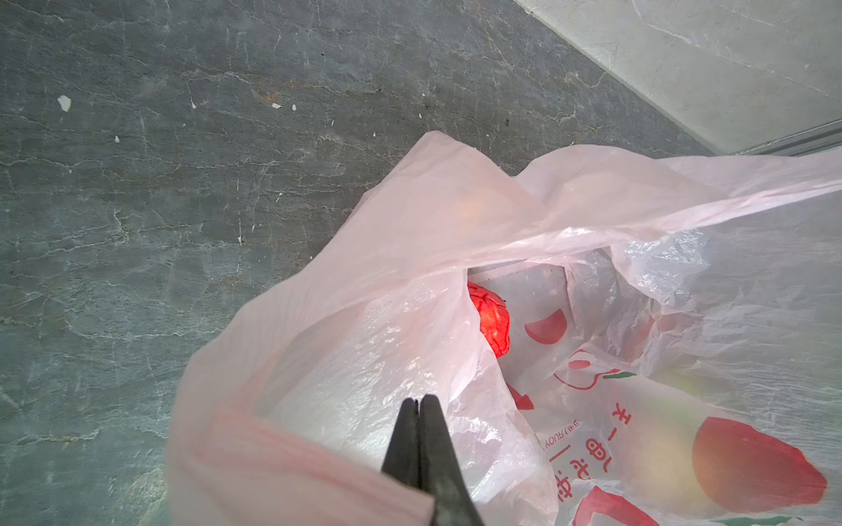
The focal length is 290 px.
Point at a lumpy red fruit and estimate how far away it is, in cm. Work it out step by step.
Position in the image: (495, 322)
Opposite edges: (484, 288), (504, 354)
Apparent size = √((504 − 484)² + (354 − 288)²) = 69 px
True size ≈ 5.6 cm
Depth = focal length × true size ÷ apparent size = 290 × 5.6 ÷ 69 = 23.5 cm
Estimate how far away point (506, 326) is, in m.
0.252
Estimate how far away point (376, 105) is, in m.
0.293
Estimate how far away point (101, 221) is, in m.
0.198
